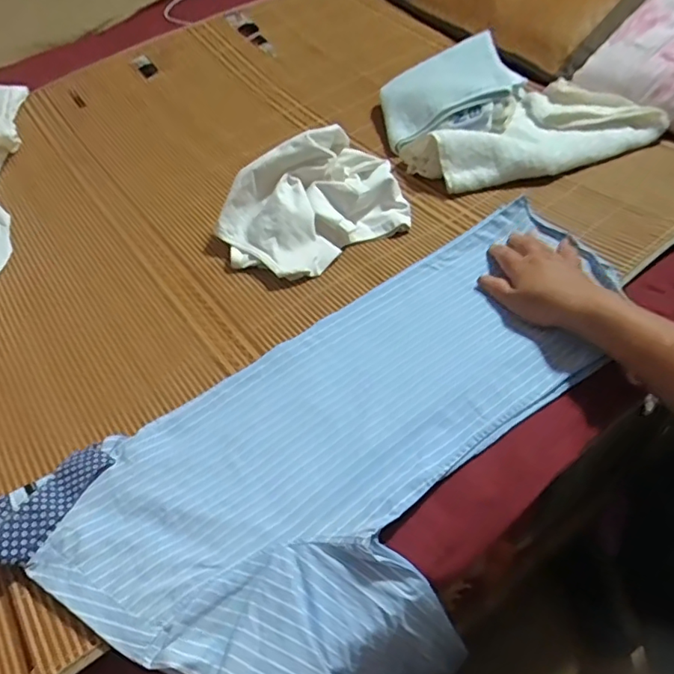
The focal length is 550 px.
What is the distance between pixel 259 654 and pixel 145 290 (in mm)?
461

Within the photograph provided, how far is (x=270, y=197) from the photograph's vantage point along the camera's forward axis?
71.6 cm

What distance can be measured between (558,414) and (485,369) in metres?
0.081

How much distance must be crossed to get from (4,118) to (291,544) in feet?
2.989

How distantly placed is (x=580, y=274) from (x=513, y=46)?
2.057 feet

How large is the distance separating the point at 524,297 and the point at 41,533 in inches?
20.53

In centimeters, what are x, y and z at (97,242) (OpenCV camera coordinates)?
(-33.8, -13.2, 77.2)

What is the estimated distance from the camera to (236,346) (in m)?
0.623

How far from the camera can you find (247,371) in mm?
580

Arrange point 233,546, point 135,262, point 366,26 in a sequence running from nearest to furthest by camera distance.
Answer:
point 233,546 → point 135,262 → point 366,26

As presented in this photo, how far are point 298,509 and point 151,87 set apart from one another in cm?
91.4

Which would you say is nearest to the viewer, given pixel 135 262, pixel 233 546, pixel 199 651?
pixel 199 651

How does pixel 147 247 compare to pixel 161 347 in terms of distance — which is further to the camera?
pixel 147 247

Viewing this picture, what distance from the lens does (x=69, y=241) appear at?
0.775 m

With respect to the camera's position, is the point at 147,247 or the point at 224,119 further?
the point at 224,119

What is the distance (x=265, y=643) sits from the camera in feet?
1.331

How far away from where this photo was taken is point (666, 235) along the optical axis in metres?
0.675

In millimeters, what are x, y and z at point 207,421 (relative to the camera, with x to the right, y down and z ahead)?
(-130, 85, 542)

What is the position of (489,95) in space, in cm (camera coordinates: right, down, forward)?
(21.6, -34.2, 81.4)

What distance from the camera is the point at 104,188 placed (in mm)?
864

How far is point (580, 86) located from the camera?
0.865m

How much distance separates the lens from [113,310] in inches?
26.70

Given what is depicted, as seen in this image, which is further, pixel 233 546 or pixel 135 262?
pixel 135 262
